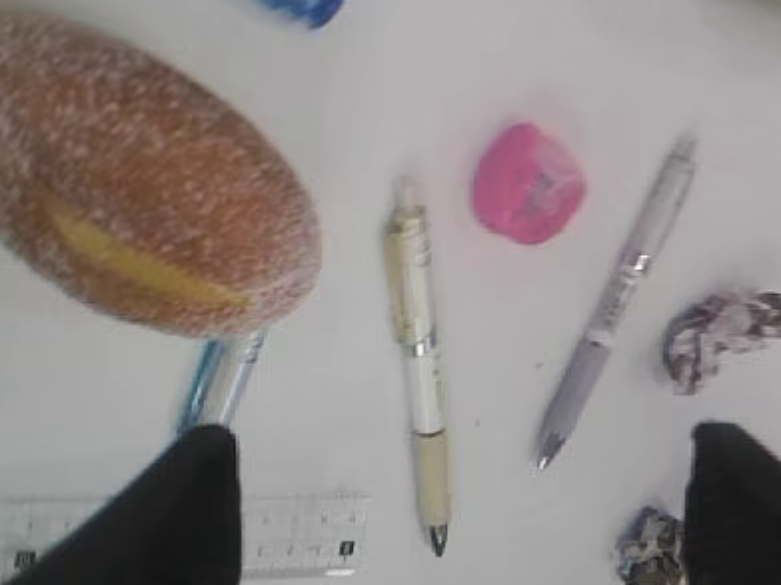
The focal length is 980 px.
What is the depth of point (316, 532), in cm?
34.3
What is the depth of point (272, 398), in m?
0.325
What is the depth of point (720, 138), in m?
0.411
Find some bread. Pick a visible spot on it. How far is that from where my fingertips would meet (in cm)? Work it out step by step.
Where the fingertips would meet: pixel (468, 496), depth ≈ 12.0 cm
Bread: pixel (114, 172), depth ≈ 22.2 cm
Ahead = object depth - fingertip depth = 22.2 - 12.0 = 10.2 cm
Right of the fingertips ≈ -7.8 cm
Down from the fingertips ≈ -4.6 cm
Straight-line distance = √(ahead² + right² + down²) = √(10.2² + (-7.8)² + (-4.6)²) = 13.6 cm
